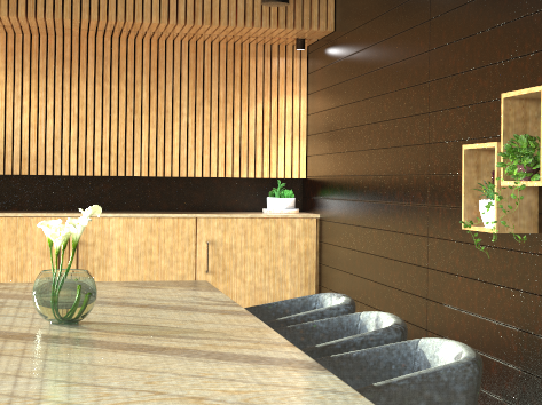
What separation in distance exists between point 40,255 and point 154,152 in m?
1.62

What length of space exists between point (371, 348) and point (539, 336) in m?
1.48

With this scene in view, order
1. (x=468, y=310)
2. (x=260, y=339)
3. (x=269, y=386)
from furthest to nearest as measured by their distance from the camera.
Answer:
(x=468, y=310) > (x=260, y=339) > (x=269, y=386)

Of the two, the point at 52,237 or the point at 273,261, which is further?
the point at 273,261

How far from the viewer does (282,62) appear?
1081 centimetres

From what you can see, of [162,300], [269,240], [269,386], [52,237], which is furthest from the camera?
[269,240]

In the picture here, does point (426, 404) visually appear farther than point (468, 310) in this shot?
No

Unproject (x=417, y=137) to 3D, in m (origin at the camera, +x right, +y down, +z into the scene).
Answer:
(1.07, -0.47, 7.38)

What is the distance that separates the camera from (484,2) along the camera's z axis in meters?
6.18

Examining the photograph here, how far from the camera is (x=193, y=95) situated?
34.9 feet

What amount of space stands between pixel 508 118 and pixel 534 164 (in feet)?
1.35

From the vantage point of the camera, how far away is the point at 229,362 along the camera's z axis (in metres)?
3.75

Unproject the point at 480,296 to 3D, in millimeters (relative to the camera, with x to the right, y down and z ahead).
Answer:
(1289, 580, 6237)

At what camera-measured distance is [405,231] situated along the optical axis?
301 inches

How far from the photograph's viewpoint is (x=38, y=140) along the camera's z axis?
34.6 ft

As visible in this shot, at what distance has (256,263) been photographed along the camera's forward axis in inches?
401

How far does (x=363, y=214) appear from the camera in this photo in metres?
8.74

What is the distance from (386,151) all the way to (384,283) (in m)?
1.06

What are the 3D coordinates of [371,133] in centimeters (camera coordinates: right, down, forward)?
(85, -58, 852)

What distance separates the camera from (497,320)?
5.98 metres

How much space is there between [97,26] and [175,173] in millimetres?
1711

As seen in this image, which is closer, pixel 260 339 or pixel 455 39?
pixel 260 339

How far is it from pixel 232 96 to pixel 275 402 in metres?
7.84
